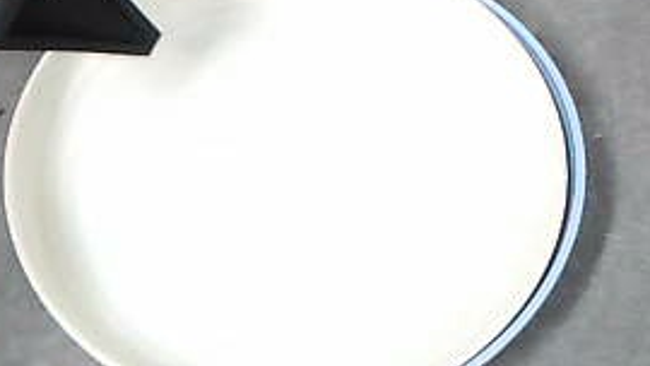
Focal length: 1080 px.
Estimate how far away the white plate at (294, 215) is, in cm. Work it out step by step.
Actual size ~ 22.4 cm
Edge pixels: (31, 77), (552, 285)
Size in the image = sqrt((552 - 31)**2 + (285 - 77)**2) = 561 px
Distance = focal length * actual size / size in the image = 1080 * 22.4 / 561 = 43.1 cm
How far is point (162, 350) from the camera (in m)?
0.40
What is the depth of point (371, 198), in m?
0.41
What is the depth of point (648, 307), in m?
0.37
